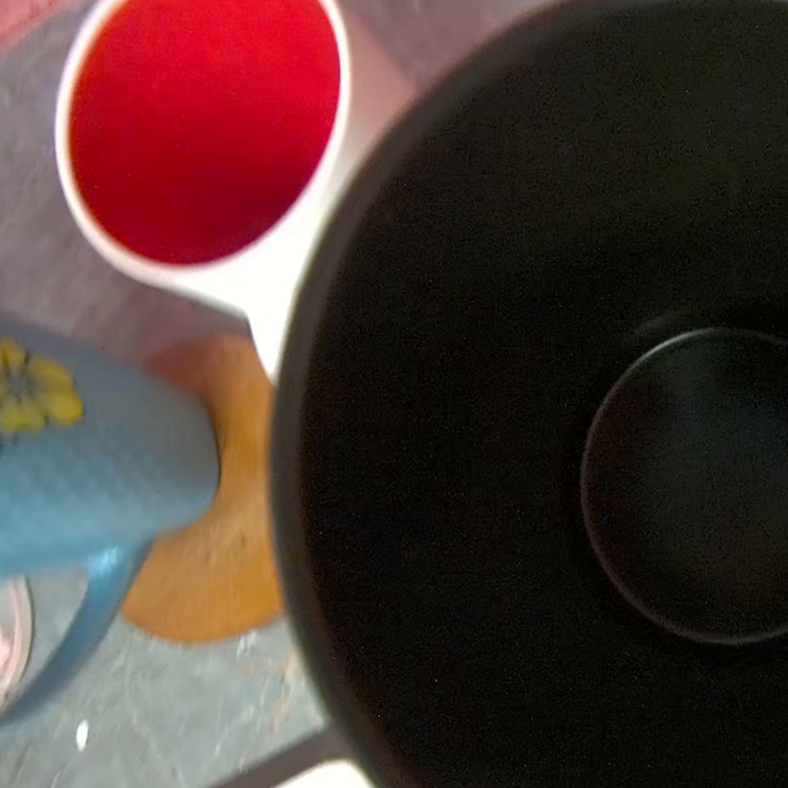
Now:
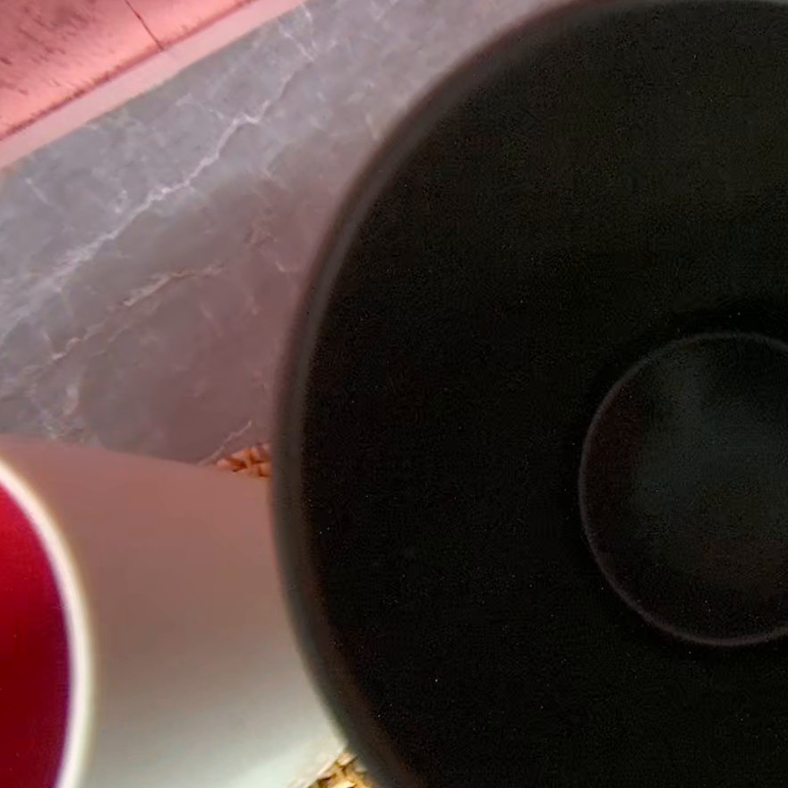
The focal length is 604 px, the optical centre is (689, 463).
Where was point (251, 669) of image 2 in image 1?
hidden
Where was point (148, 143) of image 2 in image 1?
out of view
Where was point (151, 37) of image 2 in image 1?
out of view
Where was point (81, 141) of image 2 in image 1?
out of view
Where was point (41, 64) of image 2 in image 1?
out of view
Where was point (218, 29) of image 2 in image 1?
out of view
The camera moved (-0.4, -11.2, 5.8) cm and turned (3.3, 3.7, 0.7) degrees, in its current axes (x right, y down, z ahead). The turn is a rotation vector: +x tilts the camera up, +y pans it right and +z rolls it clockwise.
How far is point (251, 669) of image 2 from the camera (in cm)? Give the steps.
Same point in image 1: hidden, so can't triangulate
Depth: about 11.4 cm
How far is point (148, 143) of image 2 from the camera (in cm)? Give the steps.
Same point in image 1: out of view, so can't triangulate
Depth: about 20.1 cm
